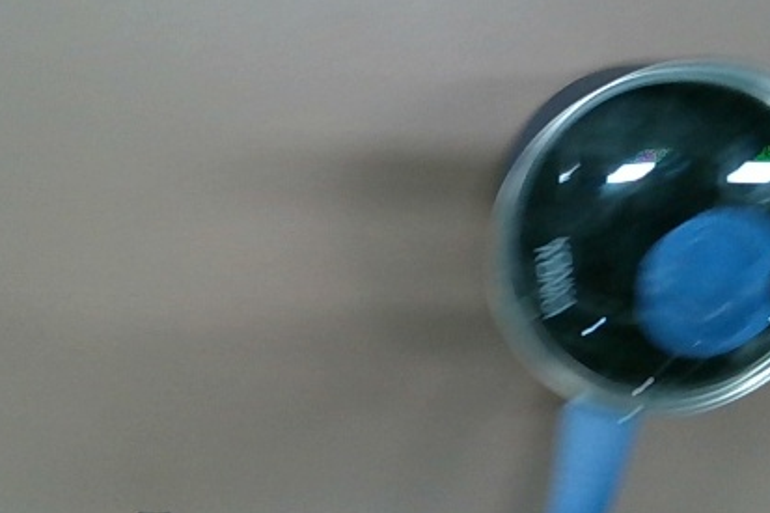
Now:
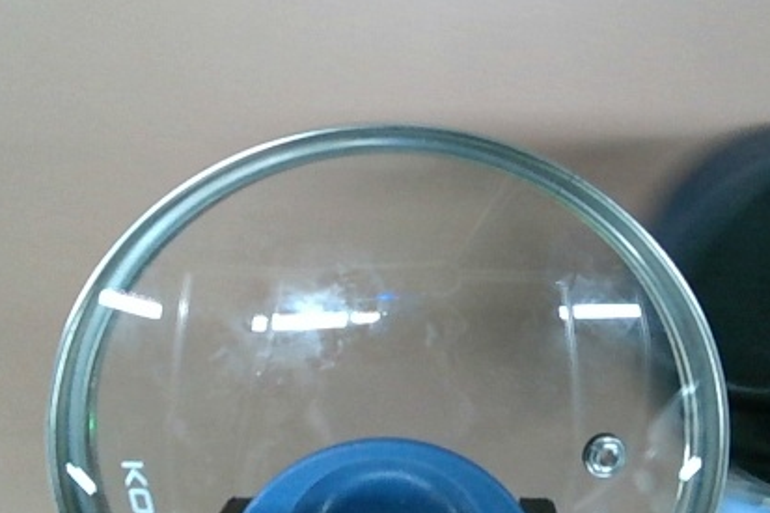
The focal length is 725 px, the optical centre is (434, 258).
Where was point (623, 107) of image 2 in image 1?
[475, 45]
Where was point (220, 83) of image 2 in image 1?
[91, 15]
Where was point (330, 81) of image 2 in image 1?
[199, 15]
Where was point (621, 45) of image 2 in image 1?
out of view
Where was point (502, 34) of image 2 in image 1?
out of view
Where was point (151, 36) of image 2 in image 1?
out of view
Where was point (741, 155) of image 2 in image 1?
[577, 87]
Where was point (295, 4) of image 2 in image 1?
out of view
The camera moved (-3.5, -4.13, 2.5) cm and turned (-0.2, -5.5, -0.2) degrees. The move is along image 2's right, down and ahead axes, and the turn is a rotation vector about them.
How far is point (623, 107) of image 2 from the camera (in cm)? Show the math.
Same point in image 1: (475, 45)
Lens distortion: small
With the camera's turn undone = (475, 45) rotated by (0.2, 5.5, 0.2) degrees = (546, 40)
Parallax in x = 546 - 623 = -77 px
Pixels from centre = 546 - 434 = 112 px
Depth = (focal length × move right - pixels from centre × move ahead) / parallax = (725 × (-3.5) - 112 × 2.5) / (-77) = (-2537.5 - 280) / (-77) = -2817.5 / (-77) = 36.6 cm
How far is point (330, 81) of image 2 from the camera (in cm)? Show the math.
Same point in image 1: (199, 15)
Lens distortion: small
With the camera's turn undone = (199, 15) rotated by (0.2, 5.5, 0.2) degrees = (274, 18)
Parallax in y = 18 - 81 = -63 px
Pixels from centre = 18 - 258 = -240 px
Depth = (focal length × move down - pixels from centre × move ahead) / parallax = (725 × (-4.13) - (-240) × 2.5) / (-63) = (-2994.25 - (-600)) / (-63) = -2394.25 / (-63) = 38.0 cm
